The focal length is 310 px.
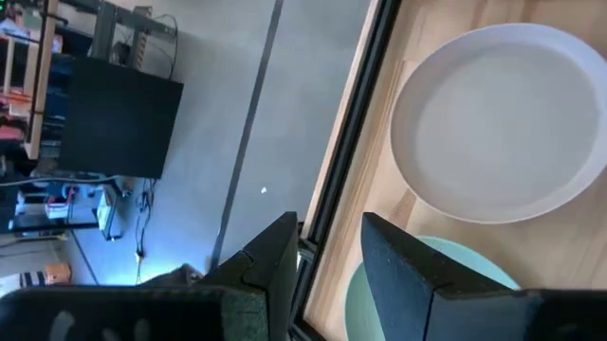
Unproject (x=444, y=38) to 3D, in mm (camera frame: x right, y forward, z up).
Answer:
(151, 331, 147)

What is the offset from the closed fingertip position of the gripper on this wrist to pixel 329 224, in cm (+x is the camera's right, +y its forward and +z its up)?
(2.2, 30.6, -5.0)

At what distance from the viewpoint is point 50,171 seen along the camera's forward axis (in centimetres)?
265.9

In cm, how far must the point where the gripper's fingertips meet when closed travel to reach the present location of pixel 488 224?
23.3

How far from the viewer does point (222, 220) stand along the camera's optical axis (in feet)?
6.754

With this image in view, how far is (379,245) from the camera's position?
8.6cm

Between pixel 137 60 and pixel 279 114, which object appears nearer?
pixel 279 114

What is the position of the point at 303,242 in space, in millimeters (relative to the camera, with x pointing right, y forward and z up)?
(-2, 420, -95)

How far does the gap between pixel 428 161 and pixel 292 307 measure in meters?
0.276

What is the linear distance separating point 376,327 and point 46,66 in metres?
2.707

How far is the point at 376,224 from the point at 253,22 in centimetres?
211.5

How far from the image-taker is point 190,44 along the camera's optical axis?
247.2 cm

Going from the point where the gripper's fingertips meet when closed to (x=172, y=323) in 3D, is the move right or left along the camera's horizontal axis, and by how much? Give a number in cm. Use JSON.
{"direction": "left", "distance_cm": 2.6}

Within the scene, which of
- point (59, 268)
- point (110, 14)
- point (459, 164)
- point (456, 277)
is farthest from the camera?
point (59, 268)

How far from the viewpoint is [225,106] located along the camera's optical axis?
210.3 cm

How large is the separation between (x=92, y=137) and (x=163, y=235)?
94.4cm

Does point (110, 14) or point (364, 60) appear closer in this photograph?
point (364, 60)

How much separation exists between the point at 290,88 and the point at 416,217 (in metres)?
1.449

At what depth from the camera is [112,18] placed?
2369mm

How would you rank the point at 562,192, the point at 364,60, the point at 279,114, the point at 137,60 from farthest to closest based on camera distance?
the point at 137,60, the point at 279,114, the point at 364,60, the point at 562,192

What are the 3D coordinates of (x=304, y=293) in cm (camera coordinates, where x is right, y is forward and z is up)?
(-0.1, 43.5, -17.0)

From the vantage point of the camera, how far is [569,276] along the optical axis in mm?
254

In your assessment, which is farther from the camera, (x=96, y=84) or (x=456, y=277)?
(x=96, y=84)

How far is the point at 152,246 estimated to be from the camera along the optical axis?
274.3cm

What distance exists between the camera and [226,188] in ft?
6.723

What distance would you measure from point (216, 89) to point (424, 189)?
209.1cm

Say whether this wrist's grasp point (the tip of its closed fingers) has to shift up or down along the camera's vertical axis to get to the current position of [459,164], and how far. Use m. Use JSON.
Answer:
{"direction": "up", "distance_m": 0.028}
